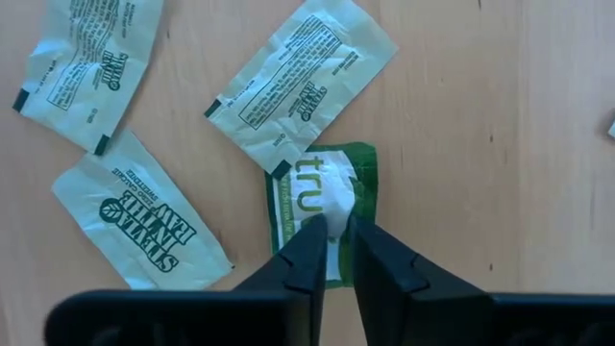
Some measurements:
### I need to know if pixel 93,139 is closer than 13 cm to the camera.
Yes

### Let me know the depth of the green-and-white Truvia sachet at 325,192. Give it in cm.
11 cm

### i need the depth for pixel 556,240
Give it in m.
0.11 m

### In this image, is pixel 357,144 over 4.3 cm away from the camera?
Yes

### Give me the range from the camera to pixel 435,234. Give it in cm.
11 cm

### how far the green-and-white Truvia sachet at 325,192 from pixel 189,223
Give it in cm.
5 cm

